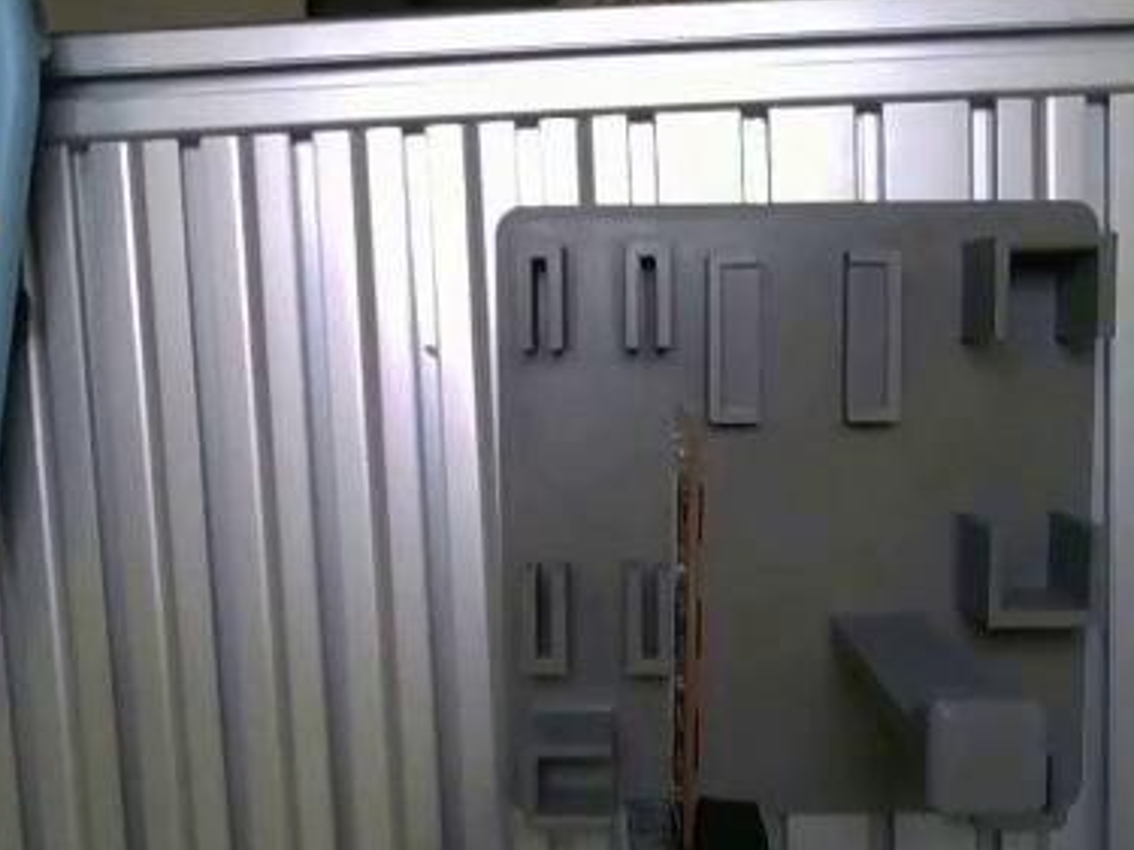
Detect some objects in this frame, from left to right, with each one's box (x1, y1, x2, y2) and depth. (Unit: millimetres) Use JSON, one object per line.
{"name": "gray plastic block", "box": [496, 203, 1107, 823], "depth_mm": 403}
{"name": "gray plastic block", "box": [523, 705, 617, 820], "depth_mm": 415}
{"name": "gray plastic block", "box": [832, 614, 1049, 823], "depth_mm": 286}
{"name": "gray plastic block", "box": [956, 511, 1095, 632], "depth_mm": 383}
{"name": "gray plastic block", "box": [962, 236, 1113, 351], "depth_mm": 392}

